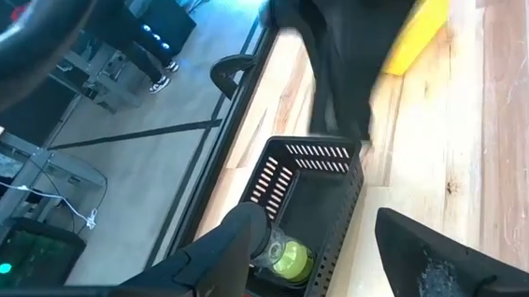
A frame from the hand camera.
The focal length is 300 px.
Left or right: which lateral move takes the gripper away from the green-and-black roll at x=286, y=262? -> right
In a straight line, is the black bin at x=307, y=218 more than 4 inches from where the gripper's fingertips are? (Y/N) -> Y
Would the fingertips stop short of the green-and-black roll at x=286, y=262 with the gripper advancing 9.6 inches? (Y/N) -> N
